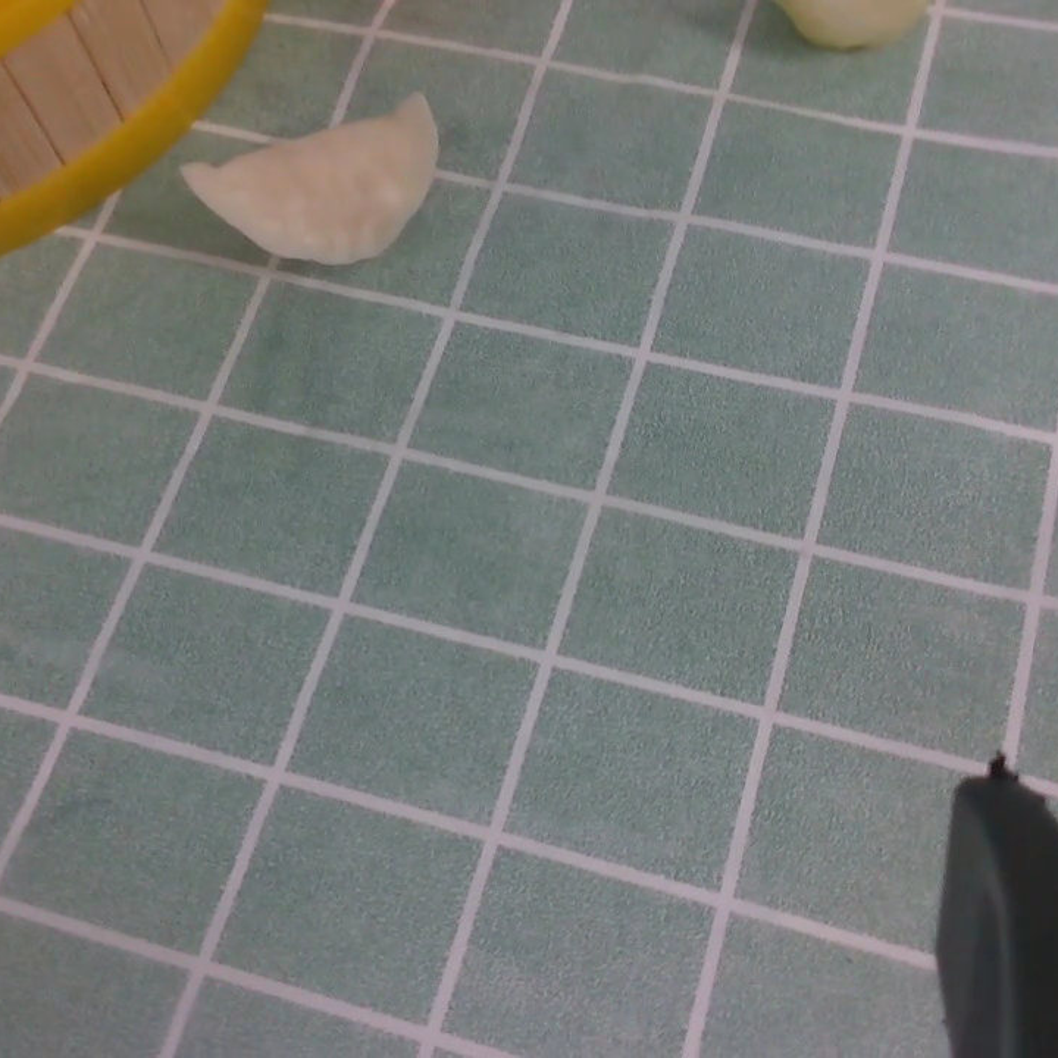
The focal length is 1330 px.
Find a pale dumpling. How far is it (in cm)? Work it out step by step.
Pixel: (319, 196)
Endpoints: (233, 225), (435, 162)
Size in the image = √((435 - 233)² + (225 - 162)²) = 212 px
Physical size ≈ 5.1 cm
Depth = focal length × physical size / size in the image = 1330 × 5.1 / 212 = 32.0 cm
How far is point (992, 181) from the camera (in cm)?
33.3
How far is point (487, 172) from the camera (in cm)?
34.9
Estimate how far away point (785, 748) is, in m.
0.280
